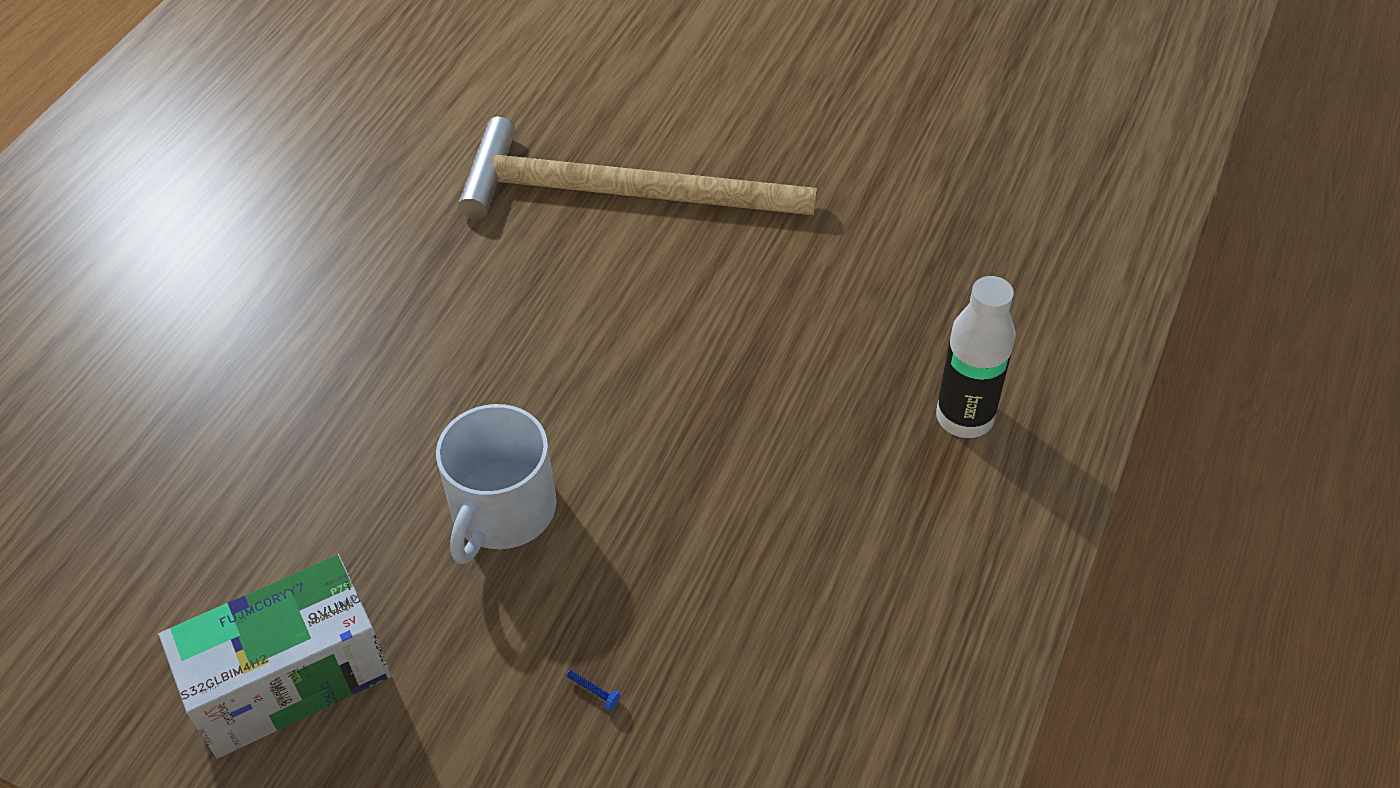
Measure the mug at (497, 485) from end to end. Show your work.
Actual size ~ 11.0 cm
Edges: (485, 405), (507, 548)
Size in pixels = sqrt((507 - 485)**2 + (548 - 405)**2) = 145 px
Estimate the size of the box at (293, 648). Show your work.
Actual size ~ 12.9 cm
Edges: (182, 698), (367, 616)
Size in pixels = sqrt((367 - 182)**2 + (698 - 616)**2) = 202 px
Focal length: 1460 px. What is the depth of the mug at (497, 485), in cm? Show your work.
Distance from the camera = focal length * actual size / size in pixels = 1460 * 11.0 / 145 = 110.8 cm
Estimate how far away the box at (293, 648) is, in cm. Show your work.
Distance from the camera = focal length * actual size / size in pixels = 1460 * 12.9 / 202 = 93.2 cm
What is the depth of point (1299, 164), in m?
2.43
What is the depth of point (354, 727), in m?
1.02
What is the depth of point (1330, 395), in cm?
213.2
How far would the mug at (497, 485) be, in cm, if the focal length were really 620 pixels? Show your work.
Distance from the camera = focal length * actual size / size in pixels = 620 * 11.0 / 145 = 47.0 cm
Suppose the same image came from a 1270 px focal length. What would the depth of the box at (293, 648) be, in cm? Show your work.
Distance from the camera = focal length * actual size / size in pixels = 1270 * 12.9 / 202 = 81.1 cm
